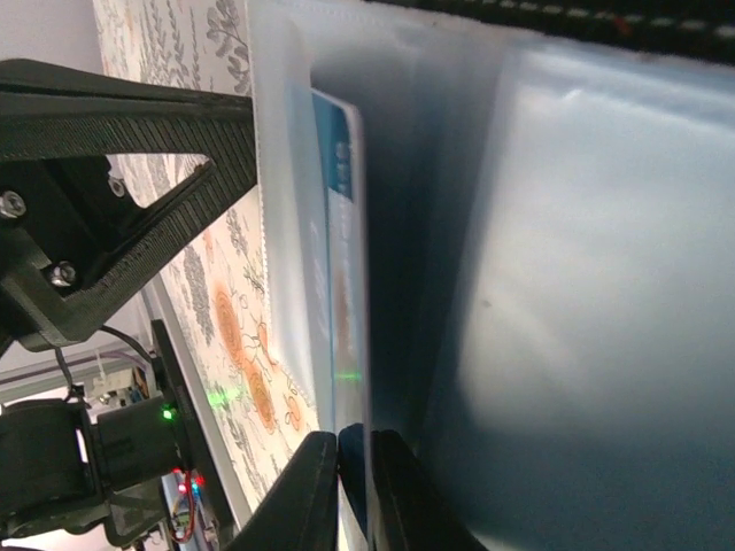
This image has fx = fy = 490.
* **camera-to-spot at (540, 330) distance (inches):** 2.9
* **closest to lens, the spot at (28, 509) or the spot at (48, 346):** spot at (48, 346)
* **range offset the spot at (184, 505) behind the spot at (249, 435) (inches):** 6.1
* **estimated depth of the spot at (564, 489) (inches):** 3.0
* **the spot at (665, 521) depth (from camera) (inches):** 2.5
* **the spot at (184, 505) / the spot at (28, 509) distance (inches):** 4.7
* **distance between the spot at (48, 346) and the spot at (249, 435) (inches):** 5.1
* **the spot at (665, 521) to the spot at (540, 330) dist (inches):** 1.1
